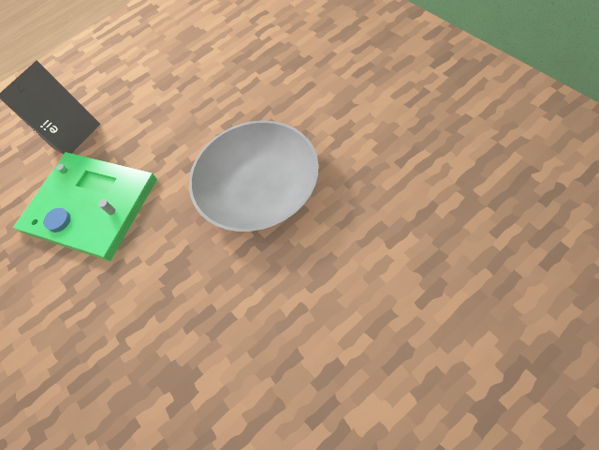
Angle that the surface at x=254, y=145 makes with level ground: 34°
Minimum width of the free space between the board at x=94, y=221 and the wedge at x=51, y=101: 0.5 centimeters
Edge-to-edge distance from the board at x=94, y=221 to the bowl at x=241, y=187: 5.3 centimeters
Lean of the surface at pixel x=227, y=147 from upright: 47°
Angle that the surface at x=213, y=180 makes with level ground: 34°
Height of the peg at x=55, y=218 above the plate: 0.7 centimeters
